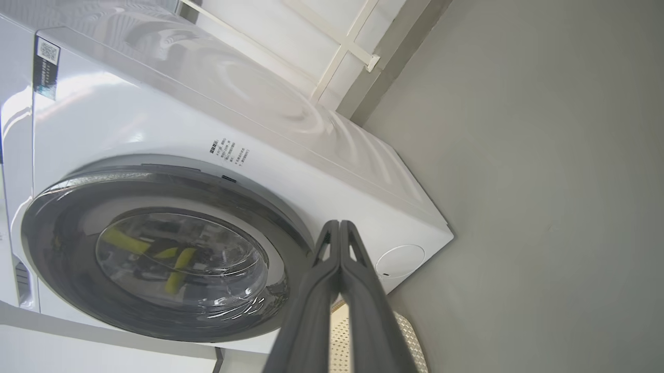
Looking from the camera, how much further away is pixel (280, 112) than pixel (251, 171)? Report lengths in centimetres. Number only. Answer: 9.3
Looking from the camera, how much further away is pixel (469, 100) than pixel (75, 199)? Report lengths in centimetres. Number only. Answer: 32.0
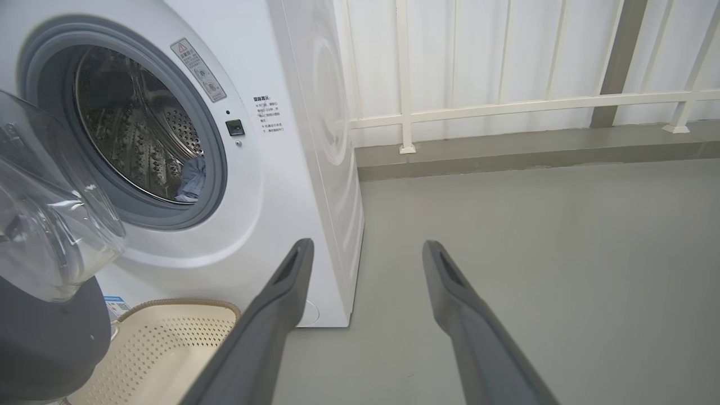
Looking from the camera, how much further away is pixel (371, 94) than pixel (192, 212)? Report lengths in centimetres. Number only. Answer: 65.7
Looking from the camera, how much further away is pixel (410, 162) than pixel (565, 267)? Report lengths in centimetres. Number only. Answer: 47.9
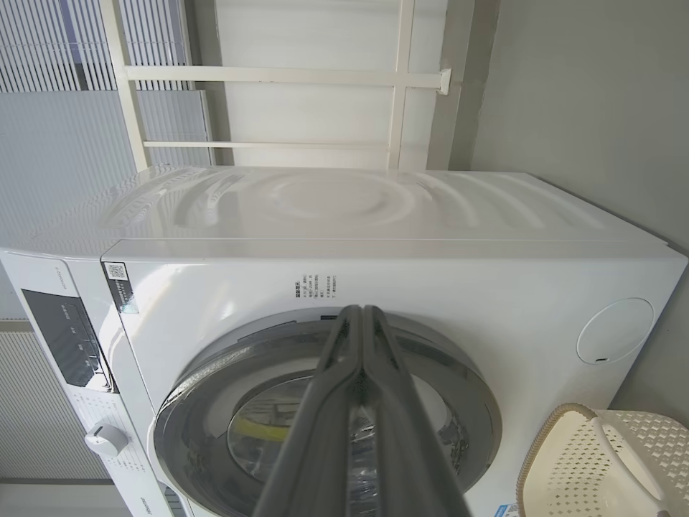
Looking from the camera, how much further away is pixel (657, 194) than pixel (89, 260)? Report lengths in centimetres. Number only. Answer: 7.4
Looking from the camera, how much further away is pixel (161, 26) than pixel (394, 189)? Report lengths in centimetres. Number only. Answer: 38.6
